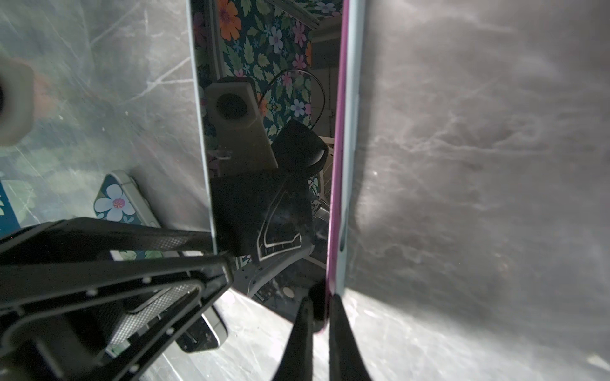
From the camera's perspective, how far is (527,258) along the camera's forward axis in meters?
0.061

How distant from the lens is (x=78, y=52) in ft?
0.440

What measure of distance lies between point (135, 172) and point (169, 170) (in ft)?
0.132

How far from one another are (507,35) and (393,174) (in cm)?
4.1

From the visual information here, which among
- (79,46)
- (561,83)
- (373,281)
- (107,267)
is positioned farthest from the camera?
(79,46)

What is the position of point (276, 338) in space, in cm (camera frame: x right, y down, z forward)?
(-2.4, 8.1, 11.9)

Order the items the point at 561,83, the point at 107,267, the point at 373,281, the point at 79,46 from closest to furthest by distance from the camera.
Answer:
the point at 561,83
the point at 373,281
the point at 107,267
the point at 79,46

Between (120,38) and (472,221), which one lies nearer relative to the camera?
(472,221)

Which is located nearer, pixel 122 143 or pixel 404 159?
pixel 404 159

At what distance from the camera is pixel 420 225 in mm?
70

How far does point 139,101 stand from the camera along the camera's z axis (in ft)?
0.387

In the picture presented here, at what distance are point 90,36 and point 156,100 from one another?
0.061 meters

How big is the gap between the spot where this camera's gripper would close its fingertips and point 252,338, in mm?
65

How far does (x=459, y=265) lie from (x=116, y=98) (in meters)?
0.190

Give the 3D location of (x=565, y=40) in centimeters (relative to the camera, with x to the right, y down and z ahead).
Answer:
(5.4, -3.0, 4.7)

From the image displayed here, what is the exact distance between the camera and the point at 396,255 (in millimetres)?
76

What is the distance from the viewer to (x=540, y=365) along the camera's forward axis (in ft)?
0.220

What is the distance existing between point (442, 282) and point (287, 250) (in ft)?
0.193

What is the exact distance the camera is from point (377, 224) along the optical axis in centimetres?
7.6

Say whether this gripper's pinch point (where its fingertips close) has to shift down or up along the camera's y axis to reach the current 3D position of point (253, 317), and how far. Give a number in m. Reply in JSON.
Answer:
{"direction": "down", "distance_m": 0.022}

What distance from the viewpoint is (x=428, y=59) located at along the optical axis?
0.058 meters

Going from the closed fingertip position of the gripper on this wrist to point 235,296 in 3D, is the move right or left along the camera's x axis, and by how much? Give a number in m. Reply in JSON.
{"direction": "left", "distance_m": 0.047}

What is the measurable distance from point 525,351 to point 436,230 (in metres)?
0.045

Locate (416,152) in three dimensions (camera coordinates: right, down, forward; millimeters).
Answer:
(30, -9, 65)

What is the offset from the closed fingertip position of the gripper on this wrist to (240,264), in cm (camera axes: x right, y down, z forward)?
(-4.0, -1.1, 1.7)

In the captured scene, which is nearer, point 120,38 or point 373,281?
point 373,281

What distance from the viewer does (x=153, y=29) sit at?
9.8cm
